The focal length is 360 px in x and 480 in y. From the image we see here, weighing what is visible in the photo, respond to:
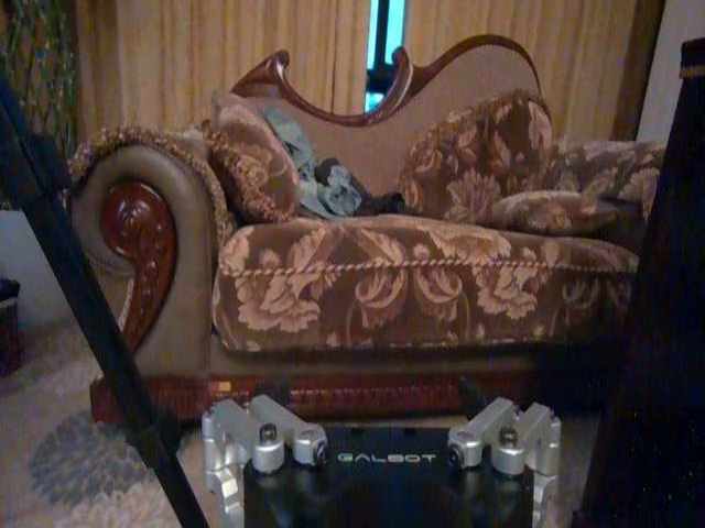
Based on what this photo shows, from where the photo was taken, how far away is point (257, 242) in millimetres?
869

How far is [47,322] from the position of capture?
1.35 m

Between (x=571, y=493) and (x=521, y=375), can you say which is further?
(x=521, y=375)

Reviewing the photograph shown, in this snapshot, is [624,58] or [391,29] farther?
[624,58]

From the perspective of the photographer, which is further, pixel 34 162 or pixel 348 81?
pixel 348 81

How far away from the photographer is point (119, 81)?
6.551ft

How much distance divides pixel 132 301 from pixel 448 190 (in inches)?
46.97

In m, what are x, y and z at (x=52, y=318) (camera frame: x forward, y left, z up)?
(1.341, 1.149, -0.141)

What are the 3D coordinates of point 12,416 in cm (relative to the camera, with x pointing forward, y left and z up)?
(97.6, 94.1, -30.3)

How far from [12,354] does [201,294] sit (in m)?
0.75

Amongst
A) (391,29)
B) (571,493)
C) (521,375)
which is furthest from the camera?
(391,29)

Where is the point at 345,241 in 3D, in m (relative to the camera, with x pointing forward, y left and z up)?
(0.908, 0.031, 0.052)

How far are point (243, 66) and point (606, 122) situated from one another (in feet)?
8.98

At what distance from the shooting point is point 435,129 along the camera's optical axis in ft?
5.31

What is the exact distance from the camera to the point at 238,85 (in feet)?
5.31

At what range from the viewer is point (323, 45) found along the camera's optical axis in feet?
7.15

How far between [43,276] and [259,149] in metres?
0.99

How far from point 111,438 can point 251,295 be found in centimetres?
52.2

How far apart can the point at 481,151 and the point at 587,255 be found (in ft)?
2.14

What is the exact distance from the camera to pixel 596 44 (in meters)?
2.68

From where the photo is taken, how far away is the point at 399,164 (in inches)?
70.06

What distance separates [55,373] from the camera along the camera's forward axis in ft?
3.72

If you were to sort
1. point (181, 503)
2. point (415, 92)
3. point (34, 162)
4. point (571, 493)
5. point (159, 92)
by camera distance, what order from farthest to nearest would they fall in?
point (159, 92) → point (415, 92) → point (571, 493) → point (181, 503) → point (34, 162)
